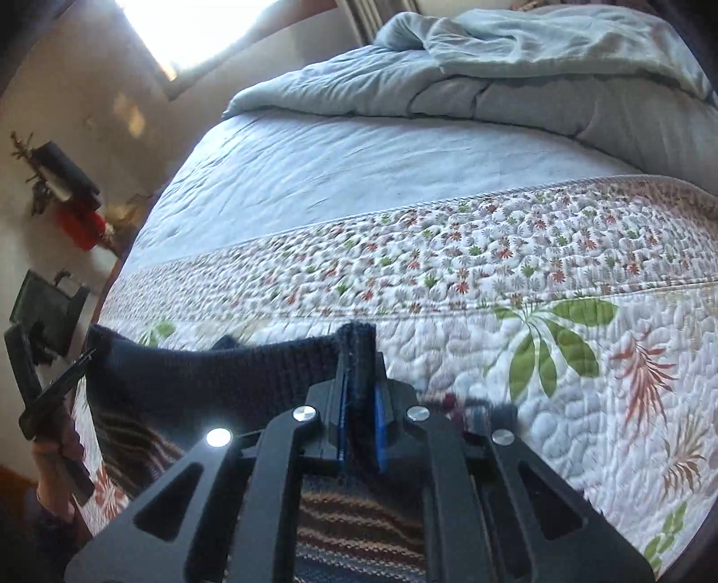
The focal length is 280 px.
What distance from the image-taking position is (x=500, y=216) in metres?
0.280

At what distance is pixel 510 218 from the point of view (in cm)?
27.3

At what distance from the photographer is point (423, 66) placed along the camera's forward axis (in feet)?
1.283

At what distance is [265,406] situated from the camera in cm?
15.7

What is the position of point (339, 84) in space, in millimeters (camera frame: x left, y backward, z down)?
(53, -538, -523)

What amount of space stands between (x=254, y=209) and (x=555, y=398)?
1.882ft

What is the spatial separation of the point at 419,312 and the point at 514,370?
107 mm

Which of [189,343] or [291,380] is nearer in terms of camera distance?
[291,380]

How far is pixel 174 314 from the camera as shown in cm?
42.6

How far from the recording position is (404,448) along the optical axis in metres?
0.066

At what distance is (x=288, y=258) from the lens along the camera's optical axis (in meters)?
0.385

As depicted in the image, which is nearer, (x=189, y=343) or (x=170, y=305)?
(x=189, y=343)

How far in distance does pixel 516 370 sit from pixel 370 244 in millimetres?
222

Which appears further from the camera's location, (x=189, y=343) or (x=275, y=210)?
(x=275, y=210)

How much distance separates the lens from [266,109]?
816 millimetres

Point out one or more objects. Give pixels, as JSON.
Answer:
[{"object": "knitted garment", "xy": [216, 380]}]

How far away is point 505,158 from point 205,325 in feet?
1.697

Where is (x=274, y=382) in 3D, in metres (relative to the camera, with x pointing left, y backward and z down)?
(0.053, -0.159, 0.054)
